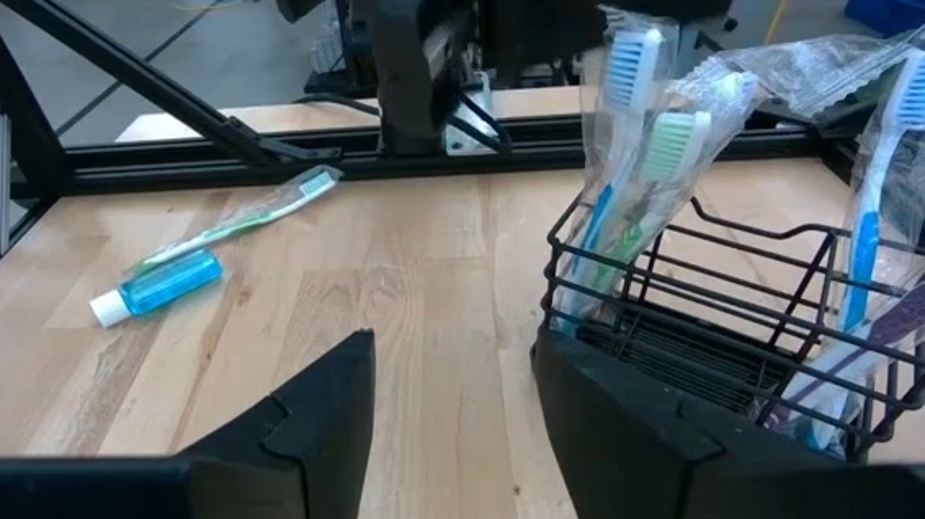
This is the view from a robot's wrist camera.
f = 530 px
**In the wrist-mounted camera's frame, is an up or a down shift needed to point at the toothbrush @ (904, 108)? Use a full sentence.**
In the wrist camera image, pointing straight at the toothbrush @ (904, 108) requires the gripper to move up.

**Is the toothbrush @ (904, 108) left or right of the gripper, and by how much? Use a full sentence.**
The lateral shift required before the jaws line up with the toothbrush @ (904, 108) is 19.0 cm right.

**How far to go forward till I'm level with the toothbrush @ (904, 108)? Use a full sentence.**
Ignoring sideways offset, the toothbrush @ (904, 108) is ahead of the fingertips along the tool axis by 12.2 cm.

